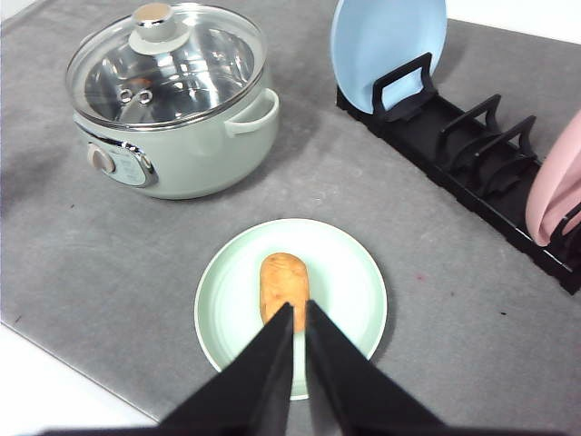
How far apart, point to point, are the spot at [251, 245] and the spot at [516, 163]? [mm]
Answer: Around 345 millimetres.
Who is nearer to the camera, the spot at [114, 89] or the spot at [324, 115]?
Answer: The spot at [114, 89].
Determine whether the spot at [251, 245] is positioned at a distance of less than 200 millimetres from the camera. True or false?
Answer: False.
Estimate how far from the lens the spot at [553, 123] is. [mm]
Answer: Around 592 millimetres.
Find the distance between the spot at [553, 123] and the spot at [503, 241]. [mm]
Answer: Around 230 millimetres.
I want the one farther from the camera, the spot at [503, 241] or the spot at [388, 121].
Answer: The spot at [388, 121].
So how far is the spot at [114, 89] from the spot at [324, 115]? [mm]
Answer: Around 293 millimetres.
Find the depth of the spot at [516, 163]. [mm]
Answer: Around 518 millimetres.
